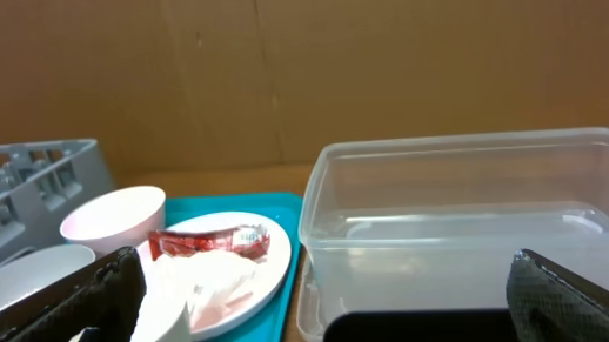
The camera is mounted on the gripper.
Operator: Along the direction of approach, how far does the plate seen at (268,265) lie ahead of the tips (inches)?
Robot: 9.3 inches
Operator: what sideways move puts the gripper in line with the red wrapper seen at (211,242) (inches)?
Robot: left by 5.1 inches
Operator: The gripper must shift which way to line up with the plate seen at (268,265), left or right?
Robot: left
Operator: How far must I push the gripper forward so the fingertips line up with the red wrapper seen at (211,242) (inches)?
Robot: 10.4 inches
